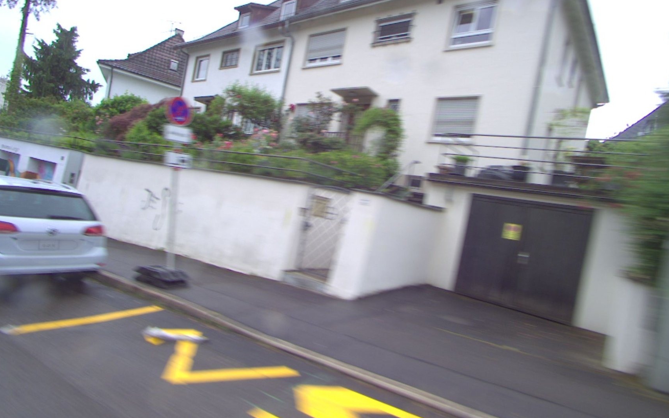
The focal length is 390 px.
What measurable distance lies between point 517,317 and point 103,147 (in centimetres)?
1194

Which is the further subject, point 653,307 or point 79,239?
point 79,239

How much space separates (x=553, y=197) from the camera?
291 inches

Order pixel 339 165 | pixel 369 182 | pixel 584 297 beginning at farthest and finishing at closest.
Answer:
pixel 369 182 > pixel 339 165 > pixel 584 297

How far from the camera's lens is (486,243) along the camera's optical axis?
805 cm

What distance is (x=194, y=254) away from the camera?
880 cm

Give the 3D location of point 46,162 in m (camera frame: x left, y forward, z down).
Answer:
(10.64, 14.29, -1.66)

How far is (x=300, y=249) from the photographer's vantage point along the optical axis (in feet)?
25.2

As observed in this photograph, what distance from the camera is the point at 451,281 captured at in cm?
842

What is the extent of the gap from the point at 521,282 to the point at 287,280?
15.0 ft

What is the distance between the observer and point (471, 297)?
8063 millimetres

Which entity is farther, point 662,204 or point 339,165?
point 339,165

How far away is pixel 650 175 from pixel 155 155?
34.7ft

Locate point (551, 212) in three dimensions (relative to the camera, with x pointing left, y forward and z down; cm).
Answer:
(-416, 742, 6)

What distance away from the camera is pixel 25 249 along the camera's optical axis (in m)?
4.45

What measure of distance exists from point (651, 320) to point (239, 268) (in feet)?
21.9

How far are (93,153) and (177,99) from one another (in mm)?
9788

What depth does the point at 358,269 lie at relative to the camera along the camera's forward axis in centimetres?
666

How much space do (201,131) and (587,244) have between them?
465 inches

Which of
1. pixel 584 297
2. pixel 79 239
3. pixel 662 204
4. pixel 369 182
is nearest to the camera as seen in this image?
pixel 662 204

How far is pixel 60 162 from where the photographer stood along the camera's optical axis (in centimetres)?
1298

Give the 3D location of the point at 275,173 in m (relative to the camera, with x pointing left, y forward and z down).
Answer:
(1.33, 8.81, -0.78)

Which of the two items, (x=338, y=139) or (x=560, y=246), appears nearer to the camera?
(x=560, y=246)
